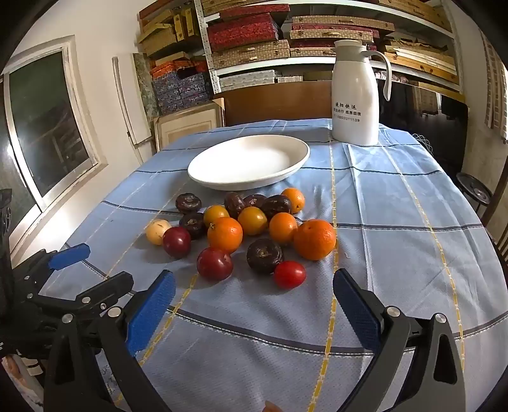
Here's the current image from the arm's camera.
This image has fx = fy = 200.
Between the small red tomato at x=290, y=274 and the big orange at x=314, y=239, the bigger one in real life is the big orange.
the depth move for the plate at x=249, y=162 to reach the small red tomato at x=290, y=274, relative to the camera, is closer
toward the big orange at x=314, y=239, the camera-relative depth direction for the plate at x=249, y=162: closer
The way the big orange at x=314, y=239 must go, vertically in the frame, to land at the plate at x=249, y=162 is up.
